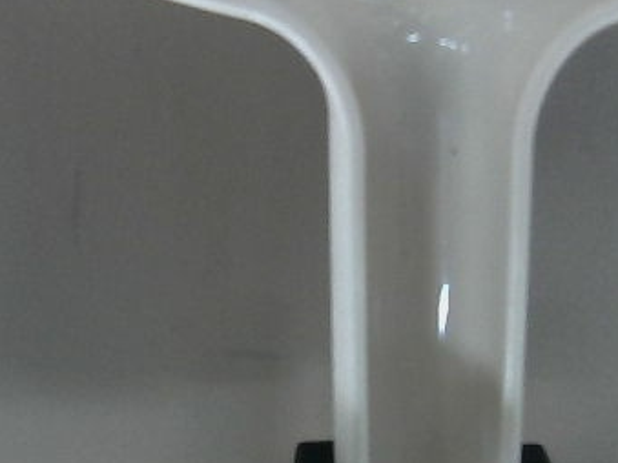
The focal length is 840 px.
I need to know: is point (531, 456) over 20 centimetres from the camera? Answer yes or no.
no

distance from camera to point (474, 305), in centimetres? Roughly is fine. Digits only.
14

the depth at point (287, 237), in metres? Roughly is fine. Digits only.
0.19

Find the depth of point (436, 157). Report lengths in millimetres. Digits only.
148

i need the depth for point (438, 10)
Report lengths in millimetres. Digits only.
146

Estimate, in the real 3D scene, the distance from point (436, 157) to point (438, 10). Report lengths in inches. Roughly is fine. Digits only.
1

